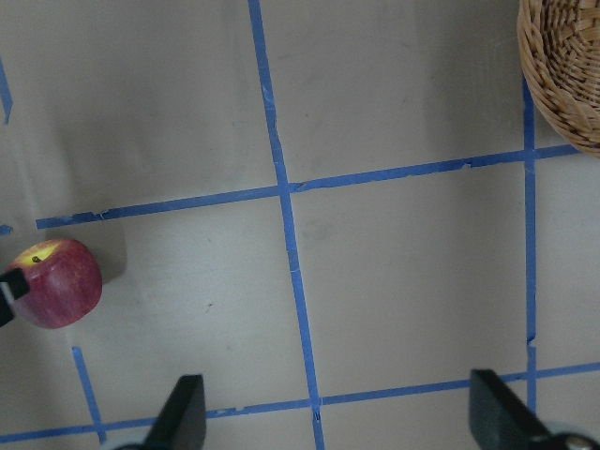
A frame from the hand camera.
How far must the arm move sideways so the gripper is aligned with the apple? Report lengths in inches. Answer: Left: 8.7 inches.
what's the in-plane offset to the basket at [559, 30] from the tool tip's line
Report lengths in inches. Answer: Right: 8.1 inches; up: 8.0 inches.
Suppose you drive the end effector forward by 5 inches. Would you still come up short of the apple? Answer: Yes.
How far to go forward till I'm level with the basket? Report lengths in inches. Answer: 9.2 inches.
